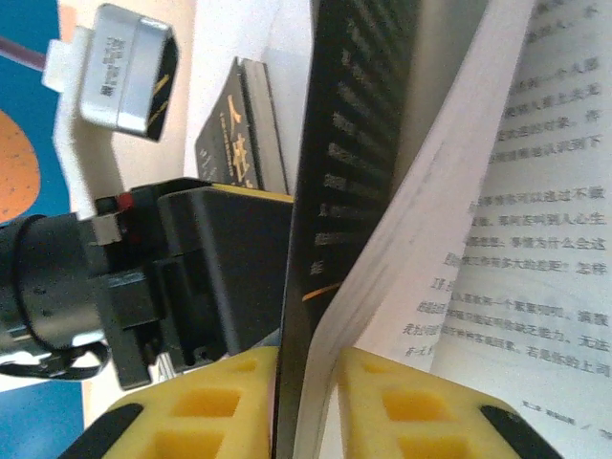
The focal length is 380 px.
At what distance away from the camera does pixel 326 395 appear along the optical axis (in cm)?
9.5

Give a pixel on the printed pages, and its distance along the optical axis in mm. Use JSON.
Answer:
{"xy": [535, 240], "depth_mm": 125}

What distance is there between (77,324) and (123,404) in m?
0.10

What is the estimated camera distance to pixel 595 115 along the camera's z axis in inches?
4.27

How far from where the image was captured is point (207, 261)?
0.12 m

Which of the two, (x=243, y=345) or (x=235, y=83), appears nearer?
(x=243, y=345)

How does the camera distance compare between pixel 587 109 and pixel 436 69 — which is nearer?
pixel 587 109

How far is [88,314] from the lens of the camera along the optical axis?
5.53 inches

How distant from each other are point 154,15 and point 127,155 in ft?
0.58

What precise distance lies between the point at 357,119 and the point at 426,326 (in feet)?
0.26

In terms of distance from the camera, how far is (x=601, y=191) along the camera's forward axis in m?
0.11

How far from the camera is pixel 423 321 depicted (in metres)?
0.13

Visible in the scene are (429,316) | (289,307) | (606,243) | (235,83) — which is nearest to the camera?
(289,307)

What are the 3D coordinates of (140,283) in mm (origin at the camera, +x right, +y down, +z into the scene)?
(-52, 17, 119)

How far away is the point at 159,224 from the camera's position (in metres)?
0.14

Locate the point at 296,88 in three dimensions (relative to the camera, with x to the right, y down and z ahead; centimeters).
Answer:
(-0.5, -9.3, 24.8)

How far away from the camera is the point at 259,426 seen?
62mm

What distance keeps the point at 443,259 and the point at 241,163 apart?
0.19 metres
